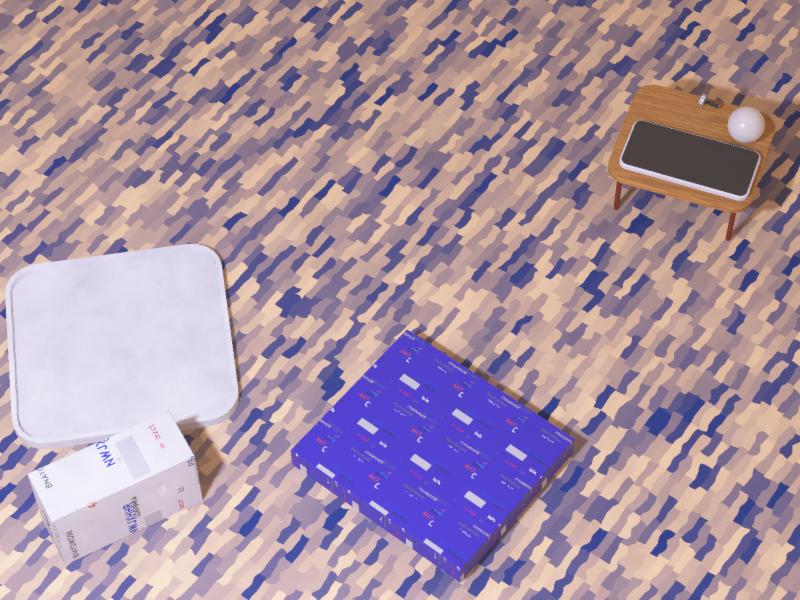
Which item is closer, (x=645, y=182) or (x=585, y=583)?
(x=585, y=583)

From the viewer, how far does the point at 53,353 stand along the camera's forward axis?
7.400ft

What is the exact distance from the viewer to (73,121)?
245.9 centimetres

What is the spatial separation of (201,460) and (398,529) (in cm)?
23.9

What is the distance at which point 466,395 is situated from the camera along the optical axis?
218.4 centimetres

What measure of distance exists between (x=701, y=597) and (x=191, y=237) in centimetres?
73.7

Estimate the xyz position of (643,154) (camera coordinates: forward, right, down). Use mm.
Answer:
(2313, 284, -170)

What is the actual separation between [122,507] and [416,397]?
34.5 centimetres

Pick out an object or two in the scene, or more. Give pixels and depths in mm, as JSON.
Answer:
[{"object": "box", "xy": [116, 487], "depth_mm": 2047}, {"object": "phone", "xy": [690, 160], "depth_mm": 2307}]

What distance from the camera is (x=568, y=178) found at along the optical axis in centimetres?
240.0

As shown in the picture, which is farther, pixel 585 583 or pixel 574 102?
pixel 574 102

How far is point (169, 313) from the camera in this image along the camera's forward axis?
2286mm

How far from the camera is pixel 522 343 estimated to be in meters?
2.261

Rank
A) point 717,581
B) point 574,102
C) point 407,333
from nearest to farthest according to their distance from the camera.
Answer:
1. point 717,581
2. point 407,333
3. point 574,102

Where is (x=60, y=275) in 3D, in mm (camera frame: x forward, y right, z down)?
(2319, -397, -29)

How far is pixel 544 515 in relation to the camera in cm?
213.2

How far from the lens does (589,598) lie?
6.808ft

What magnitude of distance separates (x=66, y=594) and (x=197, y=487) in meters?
0.176
